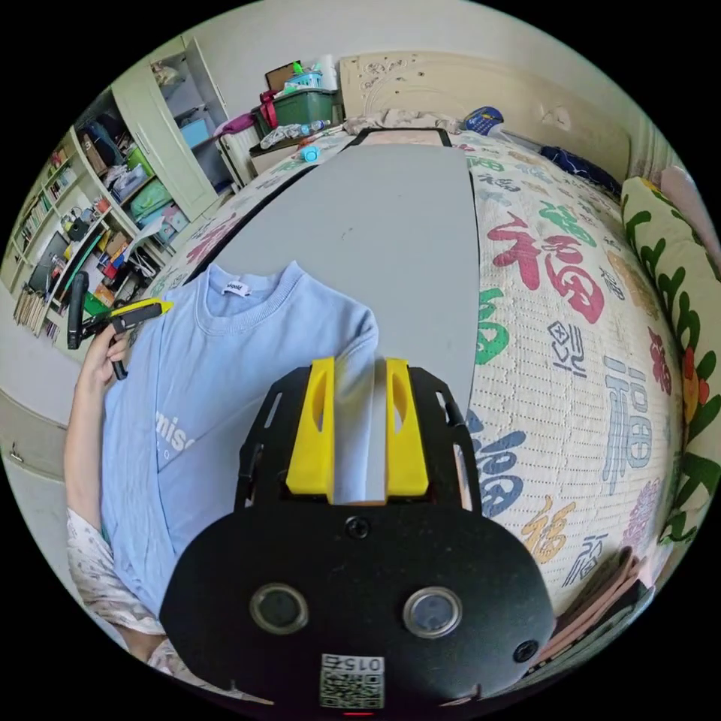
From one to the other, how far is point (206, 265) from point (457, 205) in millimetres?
535

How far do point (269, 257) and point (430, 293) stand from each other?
0.264 metres

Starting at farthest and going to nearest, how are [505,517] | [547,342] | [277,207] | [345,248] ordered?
[277,207], [345,248], [547,342], [505,517]

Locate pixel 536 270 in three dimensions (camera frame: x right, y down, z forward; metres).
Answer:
(0.277, -0.149, 0.244)

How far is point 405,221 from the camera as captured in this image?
1.004ft

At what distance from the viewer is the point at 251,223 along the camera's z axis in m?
0.389

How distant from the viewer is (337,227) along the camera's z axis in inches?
12.53

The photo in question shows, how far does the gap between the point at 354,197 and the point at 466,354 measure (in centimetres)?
40.3

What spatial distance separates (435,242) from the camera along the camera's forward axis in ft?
0.910

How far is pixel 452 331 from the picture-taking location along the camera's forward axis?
0.217 meters

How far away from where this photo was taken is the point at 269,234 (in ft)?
1.134

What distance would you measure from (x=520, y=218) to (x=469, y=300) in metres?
0.314

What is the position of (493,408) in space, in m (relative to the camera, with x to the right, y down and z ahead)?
(0.133, 0.044, 0.186)

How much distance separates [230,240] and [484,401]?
0.565m

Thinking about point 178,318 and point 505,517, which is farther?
point 178,318

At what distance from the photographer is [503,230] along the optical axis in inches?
11.27

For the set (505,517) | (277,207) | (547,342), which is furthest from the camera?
(277,207)

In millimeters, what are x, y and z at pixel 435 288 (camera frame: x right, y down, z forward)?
(92, -95, 242)

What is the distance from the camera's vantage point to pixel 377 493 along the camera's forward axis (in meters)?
0.167

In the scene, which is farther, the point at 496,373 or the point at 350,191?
the point at 350,191

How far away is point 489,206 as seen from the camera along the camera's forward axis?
0.324 meters

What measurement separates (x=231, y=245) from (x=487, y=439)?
55.1 cm

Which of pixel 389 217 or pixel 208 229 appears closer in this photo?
pixel 389 217
